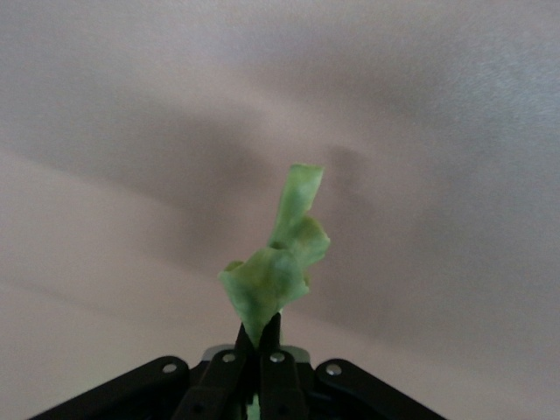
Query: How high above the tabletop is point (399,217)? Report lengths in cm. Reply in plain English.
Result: It's 0.0 cm up.
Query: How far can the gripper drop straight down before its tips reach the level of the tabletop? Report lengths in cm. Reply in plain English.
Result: The drop is 8.3 cm.
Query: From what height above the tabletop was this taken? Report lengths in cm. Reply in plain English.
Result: It's 19.0 cm up.
